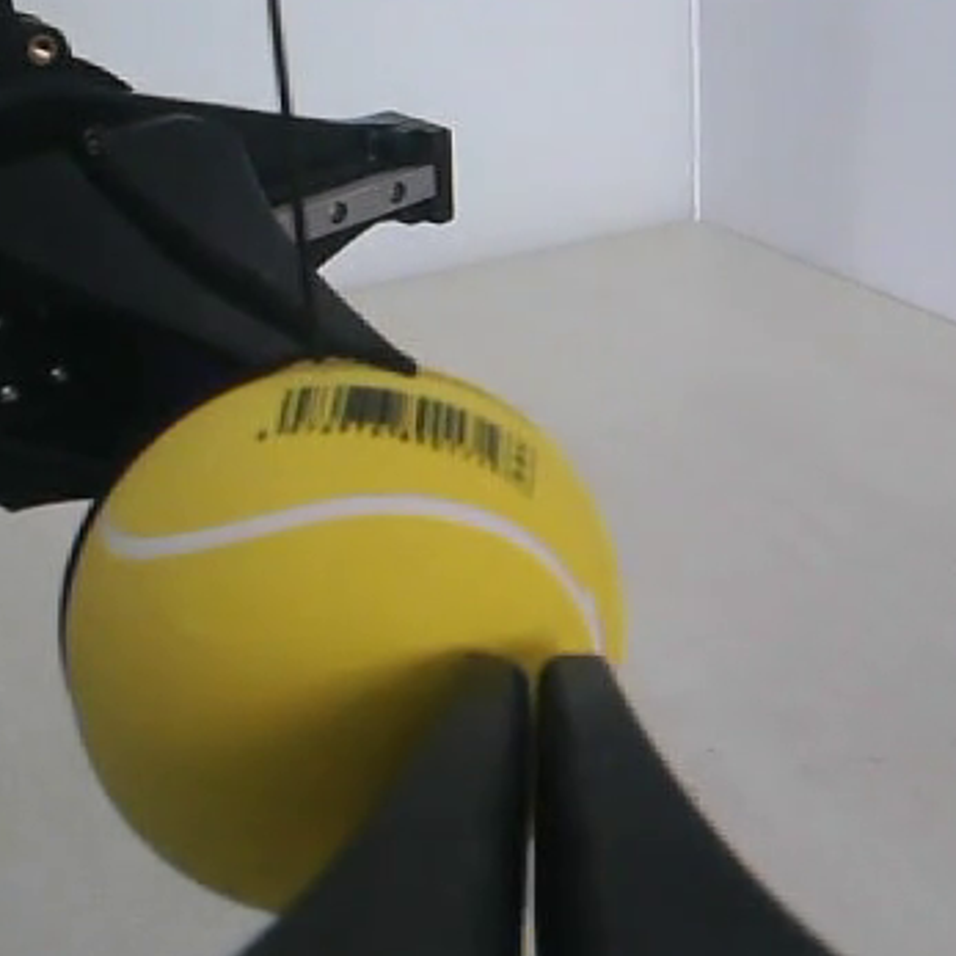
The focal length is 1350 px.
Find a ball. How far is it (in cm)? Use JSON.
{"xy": [304, 637], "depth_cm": 11.3}
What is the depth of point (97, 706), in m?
0.119
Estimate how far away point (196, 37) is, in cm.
82.9
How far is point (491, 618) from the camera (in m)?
0.117
